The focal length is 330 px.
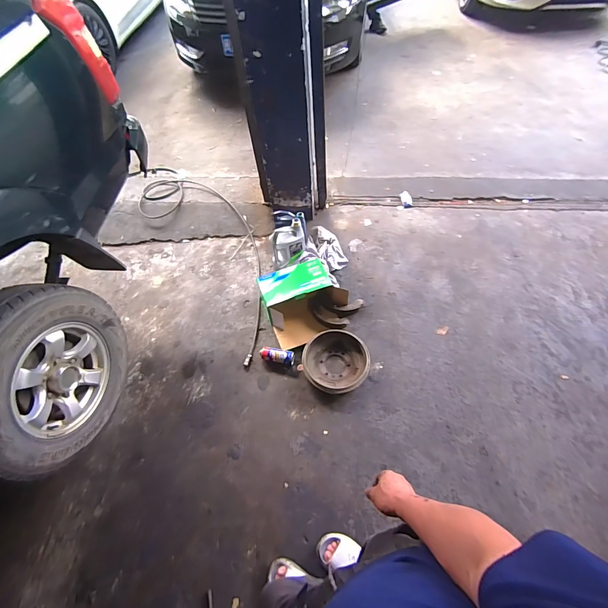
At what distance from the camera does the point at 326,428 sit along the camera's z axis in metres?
1.58

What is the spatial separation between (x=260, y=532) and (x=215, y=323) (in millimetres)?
1065

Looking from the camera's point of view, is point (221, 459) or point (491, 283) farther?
point (491, 283)

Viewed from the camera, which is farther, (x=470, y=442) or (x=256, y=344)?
(x=256, y=344)

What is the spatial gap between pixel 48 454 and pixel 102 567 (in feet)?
1.80

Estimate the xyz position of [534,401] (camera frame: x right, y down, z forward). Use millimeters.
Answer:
(1121, 473, 1623)

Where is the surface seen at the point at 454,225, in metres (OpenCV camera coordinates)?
(1.044, -0.543, 2.308)

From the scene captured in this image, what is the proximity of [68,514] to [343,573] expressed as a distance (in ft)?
4.71

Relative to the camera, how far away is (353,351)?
1.75m

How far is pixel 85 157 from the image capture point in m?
1.69

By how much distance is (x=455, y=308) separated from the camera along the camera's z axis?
74.76 inches

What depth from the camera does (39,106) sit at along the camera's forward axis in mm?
1394

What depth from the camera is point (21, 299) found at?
42.64 inches

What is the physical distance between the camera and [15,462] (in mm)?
1063

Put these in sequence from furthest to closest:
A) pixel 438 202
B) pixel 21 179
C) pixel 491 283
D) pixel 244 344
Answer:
1. pixel 438 202
2. pixel 491 283
3. pixel 244 344
4. pixel 21 179

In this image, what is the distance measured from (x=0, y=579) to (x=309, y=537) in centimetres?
131.9

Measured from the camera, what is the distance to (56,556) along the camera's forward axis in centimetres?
137.7

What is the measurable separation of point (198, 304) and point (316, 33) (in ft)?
4.94

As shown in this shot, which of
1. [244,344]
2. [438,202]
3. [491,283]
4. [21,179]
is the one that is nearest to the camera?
[21,179]

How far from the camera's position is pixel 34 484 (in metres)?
1.48

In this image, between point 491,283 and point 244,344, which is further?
point 491,283

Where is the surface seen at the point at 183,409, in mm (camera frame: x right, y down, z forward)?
(-601, 525, 1662)

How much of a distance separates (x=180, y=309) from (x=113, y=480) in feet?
3.00
